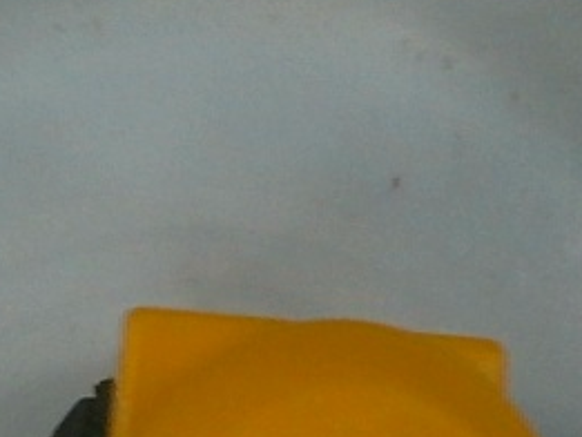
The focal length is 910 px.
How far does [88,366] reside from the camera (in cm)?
10.1

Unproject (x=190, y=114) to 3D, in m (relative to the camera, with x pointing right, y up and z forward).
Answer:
(-0.013, 0.014, 0.117)

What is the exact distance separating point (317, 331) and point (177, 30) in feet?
0.201

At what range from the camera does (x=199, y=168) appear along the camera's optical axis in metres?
0.115

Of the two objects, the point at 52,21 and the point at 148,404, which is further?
the point at 52,21

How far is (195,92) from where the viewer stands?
0.118m

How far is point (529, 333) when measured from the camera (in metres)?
0.114

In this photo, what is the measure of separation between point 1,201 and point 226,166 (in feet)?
0.095

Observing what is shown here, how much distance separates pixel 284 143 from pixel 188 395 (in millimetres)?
56

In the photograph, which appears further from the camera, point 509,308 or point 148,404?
point 509,308

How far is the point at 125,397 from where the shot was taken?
75 mm

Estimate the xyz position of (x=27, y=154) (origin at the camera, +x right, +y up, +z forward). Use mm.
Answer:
(-34, 8, 113)

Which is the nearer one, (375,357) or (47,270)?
(375,357)

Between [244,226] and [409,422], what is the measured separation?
0.164 ft

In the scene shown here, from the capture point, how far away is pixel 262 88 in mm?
120

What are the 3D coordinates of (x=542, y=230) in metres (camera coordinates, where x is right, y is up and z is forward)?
(0.031, -0.002, 0.118)

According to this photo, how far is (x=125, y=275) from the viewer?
107 mm

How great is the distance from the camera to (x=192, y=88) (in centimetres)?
11.9

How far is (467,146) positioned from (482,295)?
0.020m

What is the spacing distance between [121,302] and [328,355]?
43 millimetres

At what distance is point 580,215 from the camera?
11.8 centimetres
